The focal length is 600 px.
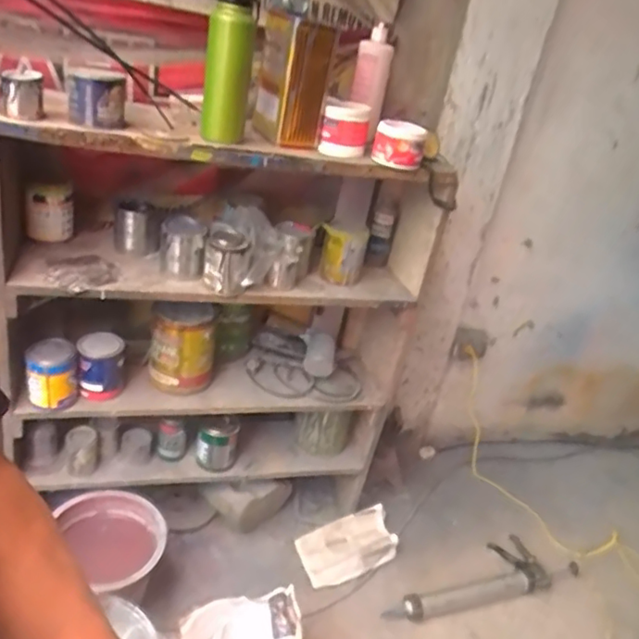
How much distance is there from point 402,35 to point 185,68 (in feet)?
1.60

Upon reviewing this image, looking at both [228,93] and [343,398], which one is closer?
[228,93]

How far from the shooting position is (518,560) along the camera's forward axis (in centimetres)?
167.1

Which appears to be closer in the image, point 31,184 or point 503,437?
point 31,184

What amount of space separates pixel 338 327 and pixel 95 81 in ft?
3.06

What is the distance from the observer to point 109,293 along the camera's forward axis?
3.930 ft

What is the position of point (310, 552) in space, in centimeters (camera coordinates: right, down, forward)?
(-2.4, 63.0, 161.5)

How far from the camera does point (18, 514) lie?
37.9 centimetres

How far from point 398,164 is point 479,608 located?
111.4 cm

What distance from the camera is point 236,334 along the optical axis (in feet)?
5.13

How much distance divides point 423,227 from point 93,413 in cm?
85.9

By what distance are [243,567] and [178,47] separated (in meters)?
1.23

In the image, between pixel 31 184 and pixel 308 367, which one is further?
pixel 308 367

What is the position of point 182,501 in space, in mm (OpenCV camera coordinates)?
(-372, 495, 1624)

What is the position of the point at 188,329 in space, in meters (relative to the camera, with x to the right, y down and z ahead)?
(-0.297, 0.022, 1.353)

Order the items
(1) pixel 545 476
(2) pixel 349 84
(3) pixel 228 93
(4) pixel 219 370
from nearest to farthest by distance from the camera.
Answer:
1. (3) pixel 228 93
2. (2) pixel 349 84
3. (4) pixel 219 370
4. (1) pixel 545 476

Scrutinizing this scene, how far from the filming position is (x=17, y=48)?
1218 mm

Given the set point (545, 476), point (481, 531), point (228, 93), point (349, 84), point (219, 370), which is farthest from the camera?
point (545, 476)

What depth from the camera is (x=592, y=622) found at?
152.4cm

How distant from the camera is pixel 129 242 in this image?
131.7 centimetres

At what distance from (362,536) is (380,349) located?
21.73 inches

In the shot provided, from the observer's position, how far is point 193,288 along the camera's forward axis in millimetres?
1275

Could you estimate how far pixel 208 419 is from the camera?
4.921 ft
